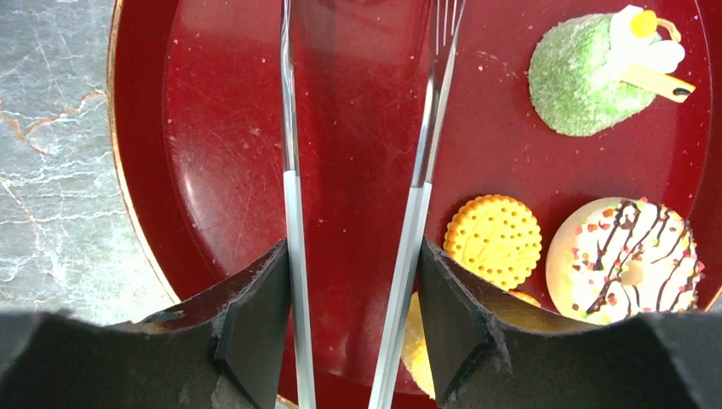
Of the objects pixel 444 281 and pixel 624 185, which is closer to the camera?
pixel 444 281

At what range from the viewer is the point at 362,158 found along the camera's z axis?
0.18m

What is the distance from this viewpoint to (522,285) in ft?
0.62

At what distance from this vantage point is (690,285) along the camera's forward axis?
0.17 meters

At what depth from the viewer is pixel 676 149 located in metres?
0.20

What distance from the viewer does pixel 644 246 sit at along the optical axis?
167 millimetres

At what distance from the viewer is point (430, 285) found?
12.0 cm

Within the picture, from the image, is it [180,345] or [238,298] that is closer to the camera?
[180,345]

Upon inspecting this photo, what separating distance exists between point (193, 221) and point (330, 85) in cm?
8.8

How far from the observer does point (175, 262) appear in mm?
154

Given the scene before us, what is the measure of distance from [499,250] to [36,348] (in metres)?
0.17

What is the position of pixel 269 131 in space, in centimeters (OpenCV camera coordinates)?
(-4.1, -3.4, 16.8)

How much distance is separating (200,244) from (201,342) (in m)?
0.12

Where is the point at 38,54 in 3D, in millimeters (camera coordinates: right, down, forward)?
(-137, -65, 156)

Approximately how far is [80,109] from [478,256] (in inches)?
7.53

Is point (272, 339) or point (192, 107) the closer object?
point (272, 339)

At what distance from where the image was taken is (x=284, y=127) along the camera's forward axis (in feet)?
0.51

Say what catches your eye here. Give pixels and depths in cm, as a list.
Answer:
- red tray [213, 170]: 16.6 cm
